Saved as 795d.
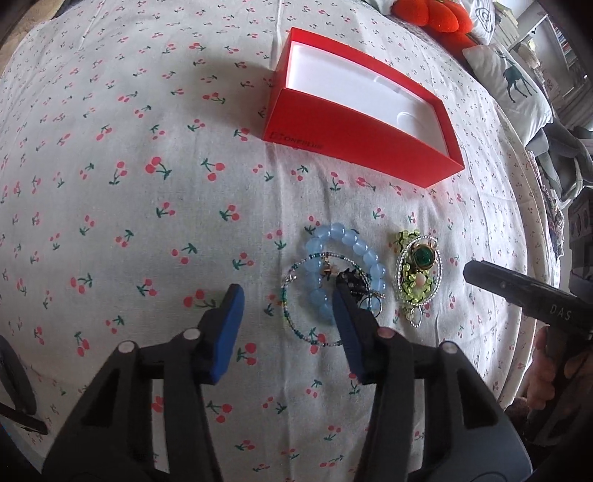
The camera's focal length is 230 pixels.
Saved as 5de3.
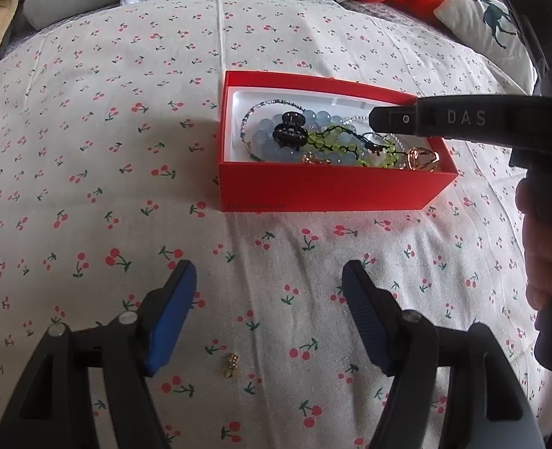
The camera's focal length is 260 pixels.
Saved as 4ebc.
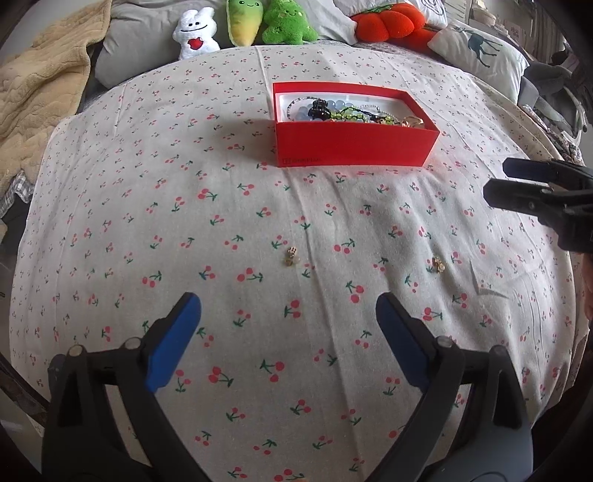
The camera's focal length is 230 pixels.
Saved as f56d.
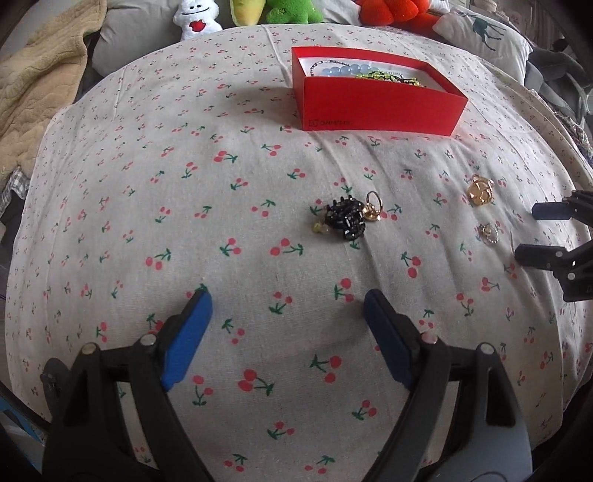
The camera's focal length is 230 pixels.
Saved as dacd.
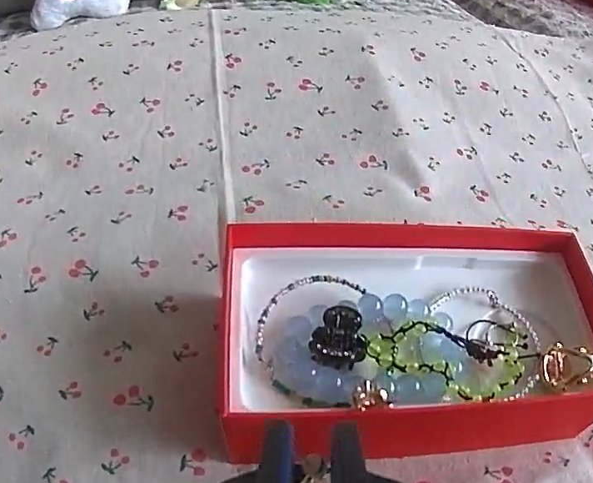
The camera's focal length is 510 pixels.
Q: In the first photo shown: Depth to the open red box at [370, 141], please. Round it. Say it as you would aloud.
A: Six inches
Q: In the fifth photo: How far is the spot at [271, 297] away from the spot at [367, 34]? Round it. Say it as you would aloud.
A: Twelve inches
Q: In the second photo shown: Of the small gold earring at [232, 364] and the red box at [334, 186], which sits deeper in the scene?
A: The red box
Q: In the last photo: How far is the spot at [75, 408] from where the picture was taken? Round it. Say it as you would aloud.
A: Eight inches
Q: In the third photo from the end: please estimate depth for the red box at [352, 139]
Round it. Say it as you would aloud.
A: Eight inches
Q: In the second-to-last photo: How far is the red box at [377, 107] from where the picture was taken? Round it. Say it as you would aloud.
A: Seven inches
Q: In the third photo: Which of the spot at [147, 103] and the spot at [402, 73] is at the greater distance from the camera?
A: The spot at [402, 73]
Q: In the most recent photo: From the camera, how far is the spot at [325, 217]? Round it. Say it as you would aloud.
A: Twelve inches
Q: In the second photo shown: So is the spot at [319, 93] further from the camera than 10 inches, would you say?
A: No
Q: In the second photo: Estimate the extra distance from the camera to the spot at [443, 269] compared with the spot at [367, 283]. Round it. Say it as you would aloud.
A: Three inches
